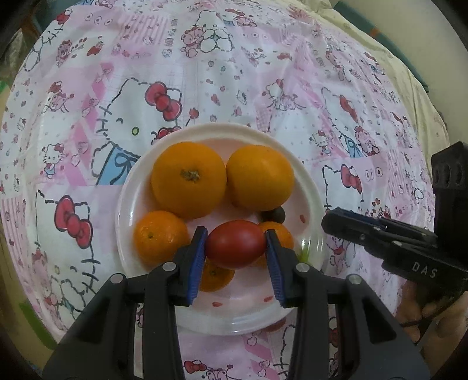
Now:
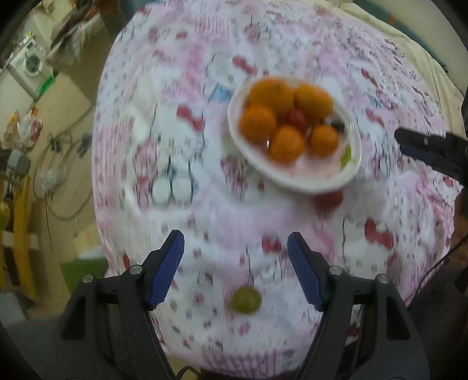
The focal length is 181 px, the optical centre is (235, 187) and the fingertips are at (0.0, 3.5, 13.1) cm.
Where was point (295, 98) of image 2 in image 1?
[229, 177]
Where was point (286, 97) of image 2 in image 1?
[211, 183]
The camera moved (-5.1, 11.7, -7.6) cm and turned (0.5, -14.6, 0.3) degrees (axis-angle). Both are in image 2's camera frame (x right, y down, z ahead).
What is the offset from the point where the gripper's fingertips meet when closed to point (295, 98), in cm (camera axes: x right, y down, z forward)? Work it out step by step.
In image 1: (229, 177)
Lens distortion: too large to triangulate
Estimated depth ≈ 21.7 cm
Right of the camera ≈ 8.3 cm
Down from the camera ≈ -12.2 cm
From the fingertips = (right, down, depth) - fingertips = (8.3, -12.2, 21.7) - (0.0, 3.5, 13.1) = (8.3, -15.7, 8.6) cm
Is that point where the fingertips would close? no
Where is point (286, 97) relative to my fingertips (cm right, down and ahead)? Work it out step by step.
In image 1: (211, 183)
Lens distortion: too large to triangulate
Estimated depth ≈ 20.3 cm
Right of the camera ≈ 6.5 cm
Down from the camera ≈ -11.5 cm
From the fingertips = (right, down, depth) - fingertips = (6.5, -11.5, 20.3) - (0.0, 3.5, 13.1) = (6.5, -15.0, 7.2) cm
Is that point where the fingertips would close? no
